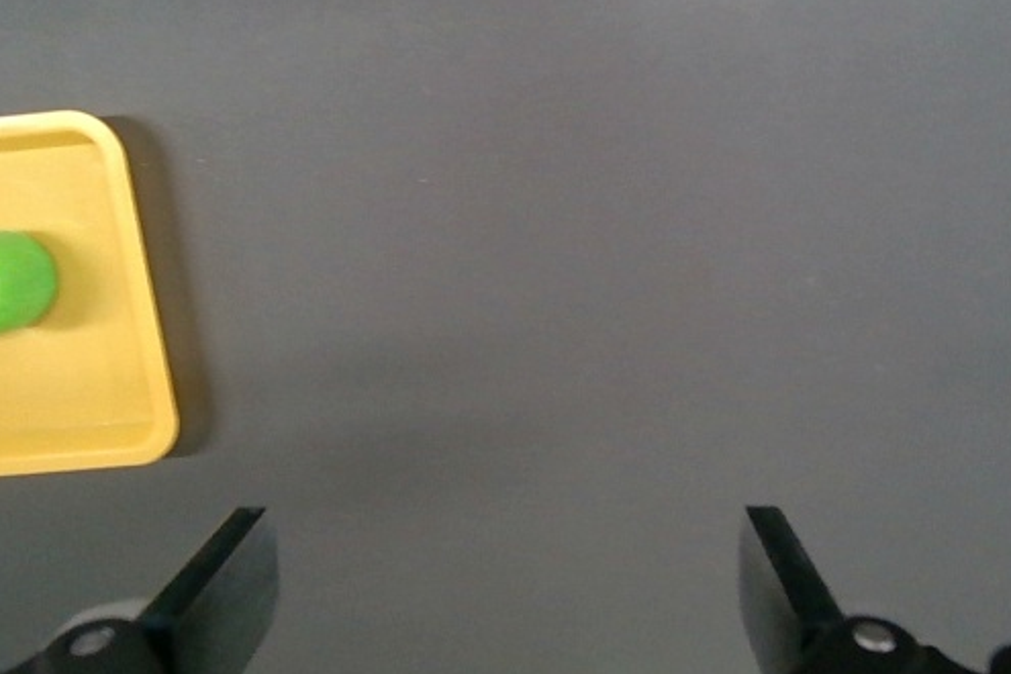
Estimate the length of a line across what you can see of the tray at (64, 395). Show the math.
True size: about 26.3 cm
Edge pixels: (4, 118), (33, 470)
Size in the image = sqrt((33 - 4)^2 + (470 - 118)^2) = 353 px
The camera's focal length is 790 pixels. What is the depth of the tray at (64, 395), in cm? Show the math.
Depth = focal length * true size / size in the image = 790 * 26.3 / 353 = 58.9 cm
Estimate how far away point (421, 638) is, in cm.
64.8
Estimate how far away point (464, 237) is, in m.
0.581
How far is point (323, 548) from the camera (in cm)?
63.3
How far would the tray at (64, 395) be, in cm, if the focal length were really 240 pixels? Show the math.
Depth = focal length * true size / size in the image = 240 * 26.3 / 353 = 17.9 cm
